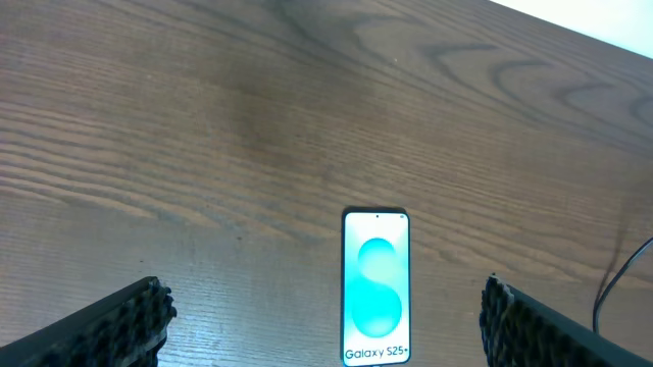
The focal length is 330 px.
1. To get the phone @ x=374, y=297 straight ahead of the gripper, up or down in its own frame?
Down.
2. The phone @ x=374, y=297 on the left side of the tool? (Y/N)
N.
